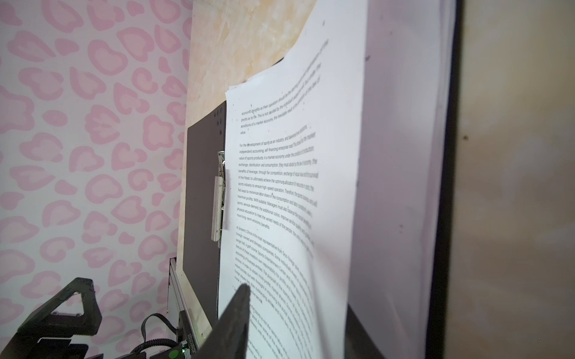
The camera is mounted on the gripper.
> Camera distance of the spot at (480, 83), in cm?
7.3 cm
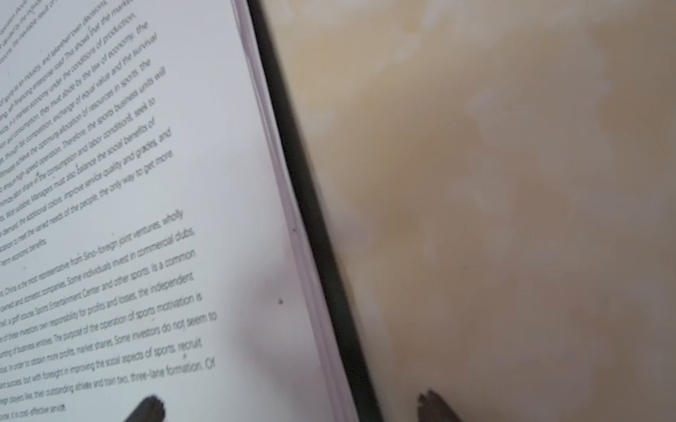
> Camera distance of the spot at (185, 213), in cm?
12.9 cm
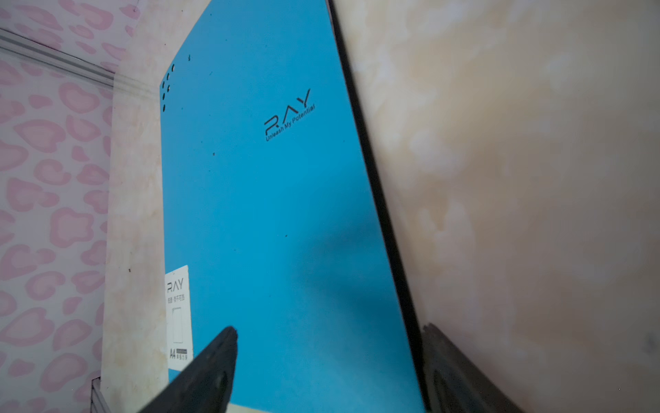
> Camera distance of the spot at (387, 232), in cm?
11.2 cm
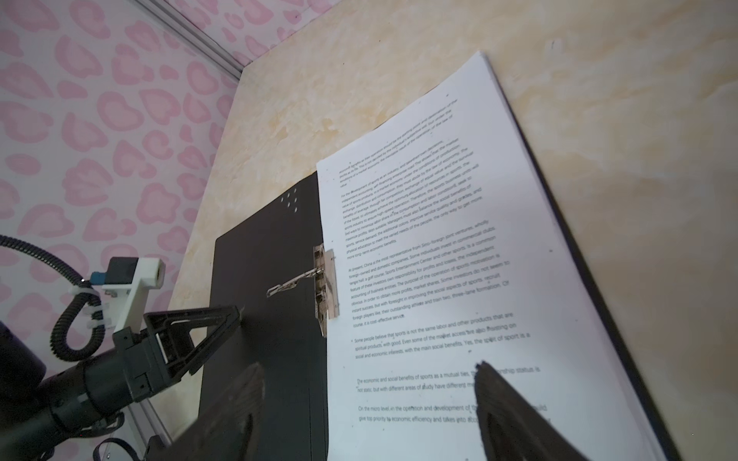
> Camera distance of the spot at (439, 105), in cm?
25.9 cm
